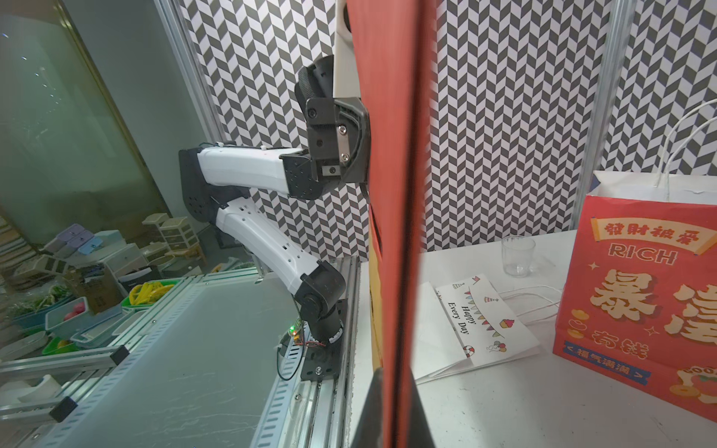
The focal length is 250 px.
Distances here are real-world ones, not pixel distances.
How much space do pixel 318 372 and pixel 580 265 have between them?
0.429 m

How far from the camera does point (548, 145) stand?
70.8cm

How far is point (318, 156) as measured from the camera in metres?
0.247

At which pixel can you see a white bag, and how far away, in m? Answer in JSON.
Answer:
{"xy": [477, 322], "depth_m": 0.498}

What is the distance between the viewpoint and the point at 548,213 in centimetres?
79.3

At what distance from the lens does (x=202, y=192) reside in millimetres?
408

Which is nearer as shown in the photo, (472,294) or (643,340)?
(643,340)

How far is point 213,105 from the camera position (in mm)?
626

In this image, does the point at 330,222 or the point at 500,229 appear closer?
the point at 330,222

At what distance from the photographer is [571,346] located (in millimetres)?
394

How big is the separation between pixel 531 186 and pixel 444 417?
66.5 centimetres

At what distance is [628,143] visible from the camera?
621 mm

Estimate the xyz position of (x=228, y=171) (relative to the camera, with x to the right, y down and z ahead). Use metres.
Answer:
(-0.225, -0.090, 0.386)

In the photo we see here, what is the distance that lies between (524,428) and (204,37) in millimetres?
919

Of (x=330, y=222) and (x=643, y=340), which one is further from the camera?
(x=330, y=222)

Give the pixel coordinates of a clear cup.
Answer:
(517, 256)

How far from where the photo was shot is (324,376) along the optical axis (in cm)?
42.9

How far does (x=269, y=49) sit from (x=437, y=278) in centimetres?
64.9

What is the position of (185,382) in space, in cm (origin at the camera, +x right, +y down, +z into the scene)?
(-35.2, 25.8, 46.5)
